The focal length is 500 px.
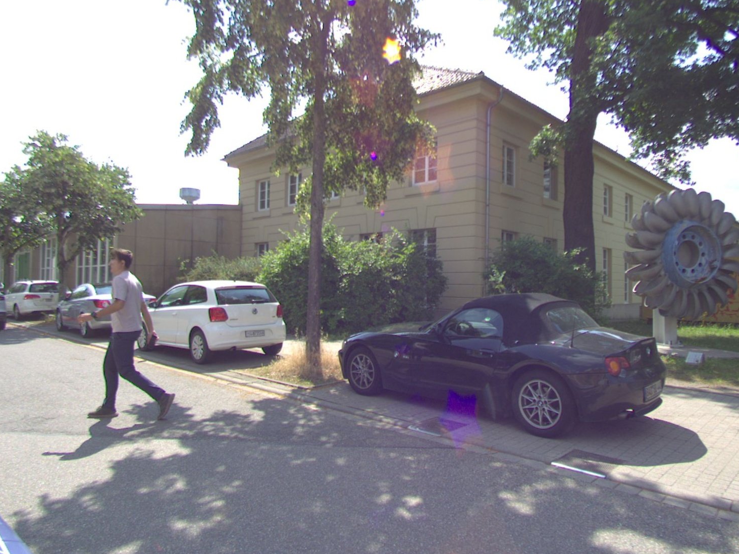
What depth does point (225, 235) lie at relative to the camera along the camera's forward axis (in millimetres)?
26094

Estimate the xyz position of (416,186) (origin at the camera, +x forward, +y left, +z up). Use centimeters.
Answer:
(1843, -174, 324)

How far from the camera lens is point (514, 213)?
1818 centimetres

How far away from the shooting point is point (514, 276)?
43.0 feet

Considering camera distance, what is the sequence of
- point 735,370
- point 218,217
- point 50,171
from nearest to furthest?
point 735,370 → point 50,171 → point 218,217

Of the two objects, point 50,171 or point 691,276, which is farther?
point 50,171

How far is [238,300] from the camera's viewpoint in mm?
8956

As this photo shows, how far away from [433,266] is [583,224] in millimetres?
5440

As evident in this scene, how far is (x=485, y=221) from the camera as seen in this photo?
1675cm

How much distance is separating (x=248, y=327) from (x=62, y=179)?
1125 cm

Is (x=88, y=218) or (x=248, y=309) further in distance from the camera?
(x=88, y=218)

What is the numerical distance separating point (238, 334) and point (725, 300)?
9176 mm

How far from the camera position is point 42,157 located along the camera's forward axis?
1640 centimetres

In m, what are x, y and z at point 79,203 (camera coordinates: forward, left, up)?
(17.52, 9.90, 2.44)

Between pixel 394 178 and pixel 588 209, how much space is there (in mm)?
9902

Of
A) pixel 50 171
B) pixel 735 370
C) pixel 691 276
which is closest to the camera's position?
pixel 735 370

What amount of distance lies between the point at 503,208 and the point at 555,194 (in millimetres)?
4660

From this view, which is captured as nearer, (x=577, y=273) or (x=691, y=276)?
(x=691, y=276)

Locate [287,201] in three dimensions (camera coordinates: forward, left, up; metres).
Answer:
(24.06, 3.89, 3.50)

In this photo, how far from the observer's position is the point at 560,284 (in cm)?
1229

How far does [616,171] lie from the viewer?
2564cm

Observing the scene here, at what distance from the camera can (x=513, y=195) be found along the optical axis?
1809 cm

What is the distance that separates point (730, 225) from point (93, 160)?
19.9 metres
